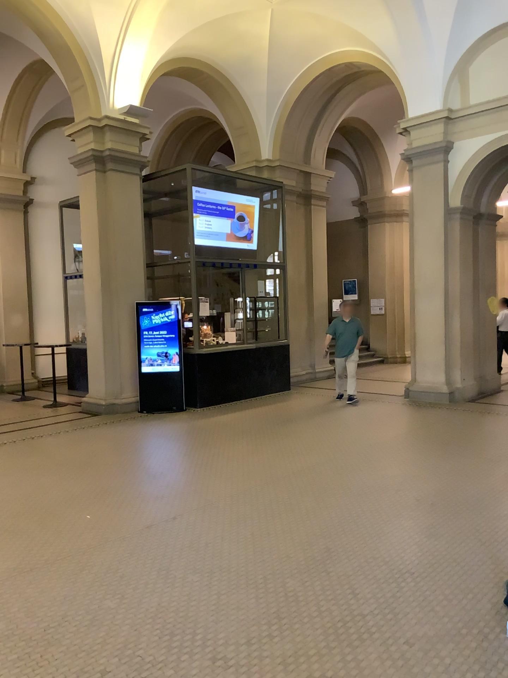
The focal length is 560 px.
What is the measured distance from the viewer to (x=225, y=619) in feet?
9.68

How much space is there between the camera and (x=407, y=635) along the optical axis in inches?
109

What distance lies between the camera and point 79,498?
16.0 ft

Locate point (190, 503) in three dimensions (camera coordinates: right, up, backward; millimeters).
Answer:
(-522, -1434, -4707)

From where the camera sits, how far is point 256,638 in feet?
9.12

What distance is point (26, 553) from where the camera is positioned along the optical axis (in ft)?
12.5

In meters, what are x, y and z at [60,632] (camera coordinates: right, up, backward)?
(-0.98, -1.54, -2.88)

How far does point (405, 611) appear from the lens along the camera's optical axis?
2.98m

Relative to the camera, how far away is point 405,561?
140 inches

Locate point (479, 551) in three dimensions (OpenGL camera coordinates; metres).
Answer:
(1.47, -1.43, -3.66)

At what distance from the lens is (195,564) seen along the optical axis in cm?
359

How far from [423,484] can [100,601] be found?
9.79ft

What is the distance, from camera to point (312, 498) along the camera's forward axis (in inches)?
188

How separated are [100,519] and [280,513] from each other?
141 centimetres
